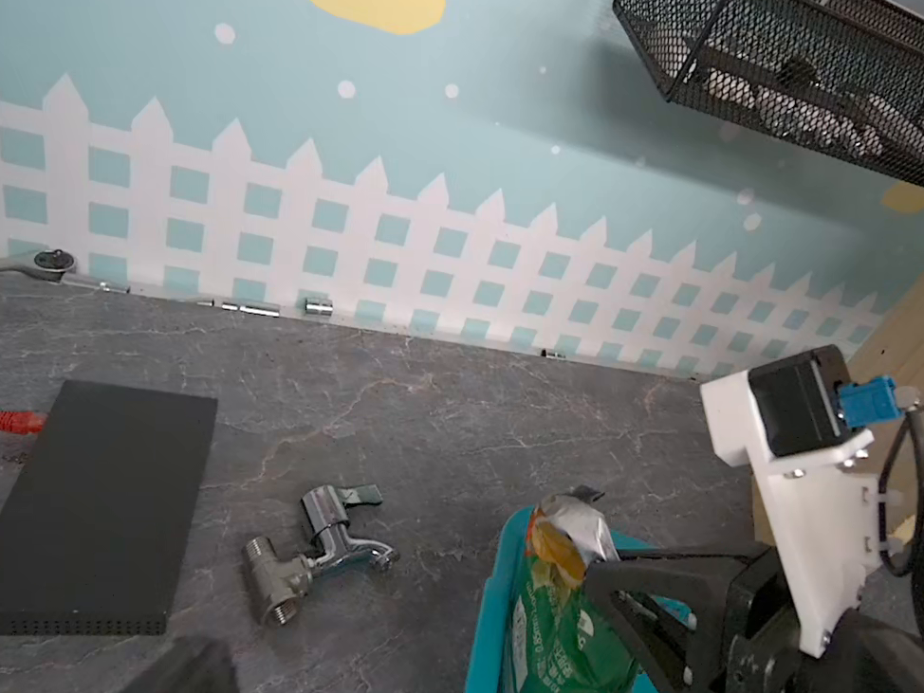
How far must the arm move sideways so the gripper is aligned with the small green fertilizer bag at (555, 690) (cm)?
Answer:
Right by 1.3 centimeters.
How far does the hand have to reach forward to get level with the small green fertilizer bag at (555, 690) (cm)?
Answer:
12.4 centimeters.
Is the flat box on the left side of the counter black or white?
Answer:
The flat box on the left is black.
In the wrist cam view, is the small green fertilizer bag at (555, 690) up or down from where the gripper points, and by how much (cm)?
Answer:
Down by 18.4 centimeters.
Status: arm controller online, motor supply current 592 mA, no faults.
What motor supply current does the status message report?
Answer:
592 mA
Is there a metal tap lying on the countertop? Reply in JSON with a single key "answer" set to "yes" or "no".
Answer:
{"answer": "yes"}
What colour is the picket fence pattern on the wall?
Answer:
The picket fence pattern is white.
